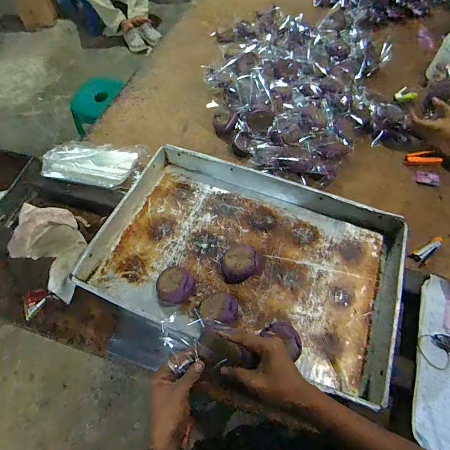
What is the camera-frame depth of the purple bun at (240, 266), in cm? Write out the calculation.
Edge pixels: (219, 264), (261, 264)
Actual span across the view: about 9.4 cm
Apparent span = 261 - 219 = 42 px
Focal length: about 290 px
Distance = focal length * actual span / apparent span = 290 * 9.4 / 42 = 64.9 cm
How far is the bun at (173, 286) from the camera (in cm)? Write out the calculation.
Edge pixels: (175, 266), (175, 305)
Actual span across the view: about 8.4 cm
Apparent span = 305 - 266 = 39 px
Distance = focal length * actual span / apparent span = 290 * 8.4 / 39 = 62.5 cm
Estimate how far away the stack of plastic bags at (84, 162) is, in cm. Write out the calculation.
Edge pixels: (43, 155), (132, 171)
Actual span across the view: about 25.0 cm
Apparent span = sqrt((132 - 43)^2 + (171 - 155)^2) = 90 px
Distance = focal length * actual span / apparent span = 290 * 25.0 / 90 = 80.6 cm
